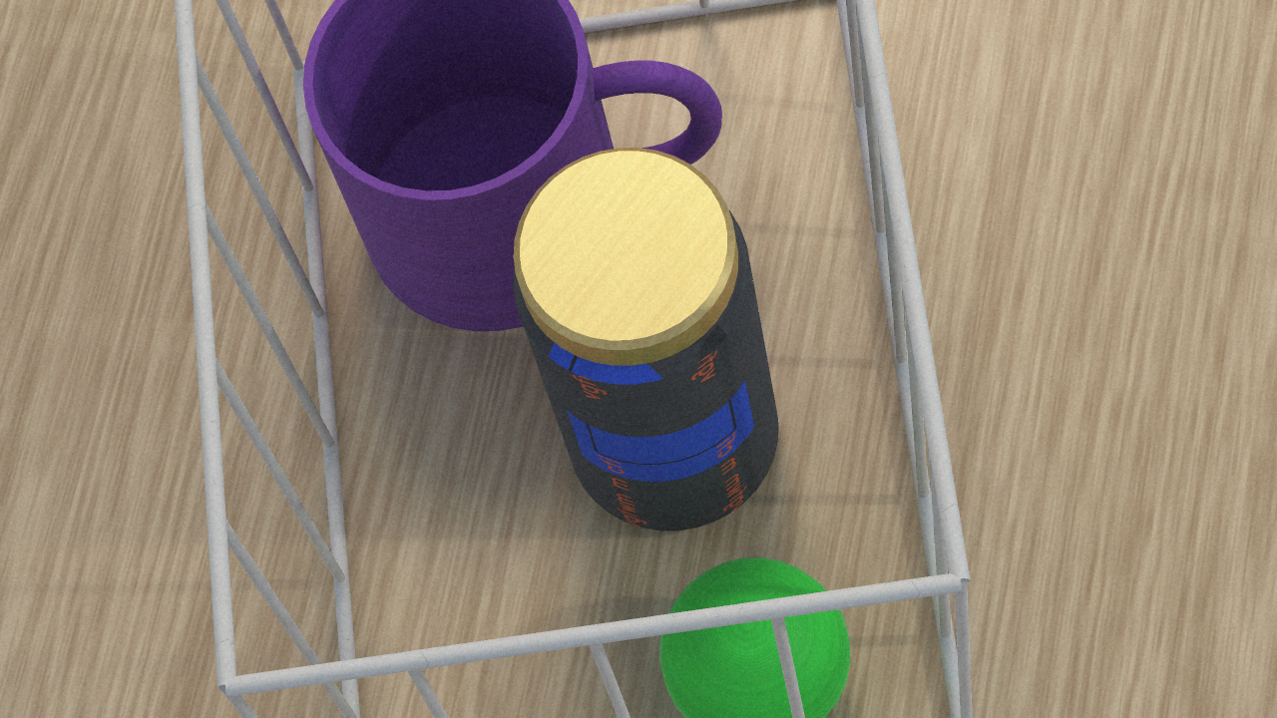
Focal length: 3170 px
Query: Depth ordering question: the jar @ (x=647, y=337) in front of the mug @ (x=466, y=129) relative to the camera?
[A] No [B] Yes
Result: [B] Yes
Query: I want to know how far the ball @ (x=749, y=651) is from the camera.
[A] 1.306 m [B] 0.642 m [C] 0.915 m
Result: [C] 0.915 m
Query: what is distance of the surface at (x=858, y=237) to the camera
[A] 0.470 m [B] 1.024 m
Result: [B] 1.024 m
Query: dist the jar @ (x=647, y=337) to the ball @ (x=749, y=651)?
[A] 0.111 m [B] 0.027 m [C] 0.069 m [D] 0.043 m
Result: [A] 0.111 m
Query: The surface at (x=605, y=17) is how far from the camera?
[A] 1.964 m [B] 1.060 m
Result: [B] 1.060 m
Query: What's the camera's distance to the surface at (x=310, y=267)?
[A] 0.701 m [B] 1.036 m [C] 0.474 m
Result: [B] 1.036 m
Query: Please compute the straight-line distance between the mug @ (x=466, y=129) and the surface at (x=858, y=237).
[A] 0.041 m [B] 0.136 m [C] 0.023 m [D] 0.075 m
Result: [B] 0.136 m
